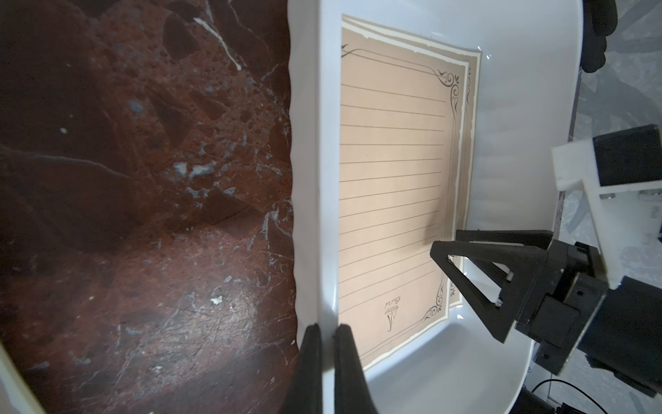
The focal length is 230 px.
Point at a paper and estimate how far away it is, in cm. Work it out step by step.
Location: (408, 109)
Edge pixels: (389, 351), (411, 35)
Size in pixels = sqrt((411 - 389)**2 + (351 - 35)**2) = 317 px
Actual size ~ 25.6 cm
Depth = focal length * actual size / size in pixels = 230 * 25.6 / 317 = 18.6 cm
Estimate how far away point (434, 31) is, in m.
0.184
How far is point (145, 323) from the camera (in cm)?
11.9
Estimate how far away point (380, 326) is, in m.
0.209
